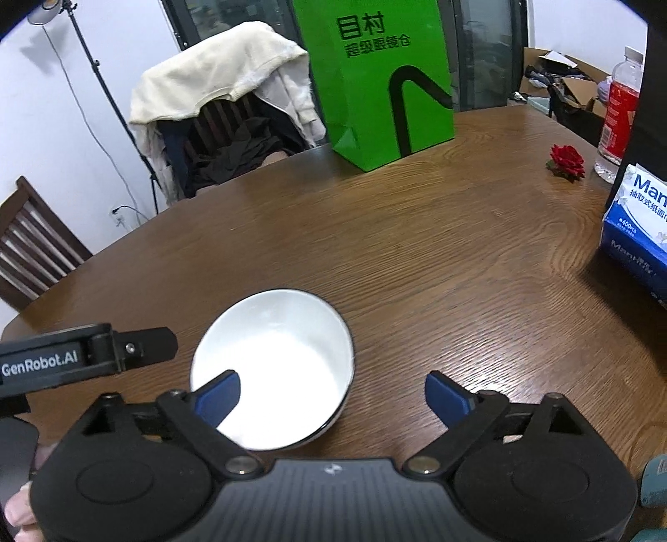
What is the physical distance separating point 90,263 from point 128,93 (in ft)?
4.029

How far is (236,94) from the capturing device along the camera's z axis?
0.908 meters

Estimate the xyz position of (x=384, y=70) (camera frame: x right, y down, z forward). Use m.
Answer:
(0.063, -0.292, 0.311)

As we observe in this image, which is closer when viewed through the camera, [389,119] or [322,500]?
[322,500]

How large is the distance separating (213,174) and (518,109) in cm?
99.8

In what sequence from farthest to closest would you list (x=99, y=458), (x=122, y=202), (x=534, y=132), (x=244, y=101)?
1. (x=122, y=202)
2. (x=244, y=101)
3. (x=534, y=132)
4. (x=99, y=458)

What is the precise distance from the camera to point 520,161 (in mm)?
368

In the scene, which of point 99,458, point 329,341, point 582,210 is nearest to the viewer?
point 99,458

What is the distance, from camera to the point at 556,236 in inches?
11.04

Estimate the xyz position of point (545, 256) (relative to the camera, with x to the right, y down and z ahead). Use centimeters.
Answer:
(22.1, -4.6, 27.0)

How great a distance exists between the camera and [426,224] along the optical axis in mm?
327

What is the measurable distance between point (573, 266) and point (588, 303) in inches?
1.88

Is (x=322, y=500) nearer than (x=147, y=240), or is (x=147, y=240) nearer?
(x=322, y=500)

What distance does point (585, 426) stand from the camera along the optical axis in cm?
6.3

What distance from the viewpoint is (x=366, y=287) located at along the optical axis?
0.295 m

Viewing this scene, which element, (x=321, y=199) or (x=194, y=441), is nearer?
(x=194, y=441)

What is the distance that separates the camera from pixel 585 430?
6.2cm

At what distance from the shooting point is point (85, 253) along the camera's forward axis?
2.927ft

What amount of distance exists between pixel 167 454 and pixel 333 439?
183 mm

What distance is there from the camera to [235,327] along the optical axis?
23.1 centimetres

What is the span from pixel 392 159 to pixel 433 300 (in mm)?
247

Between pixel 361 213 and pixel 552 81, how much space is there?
2341 millimetres

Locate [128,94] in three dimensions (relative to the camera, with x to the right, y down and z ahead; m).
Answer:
(-1.025, -1.019, 1.019)
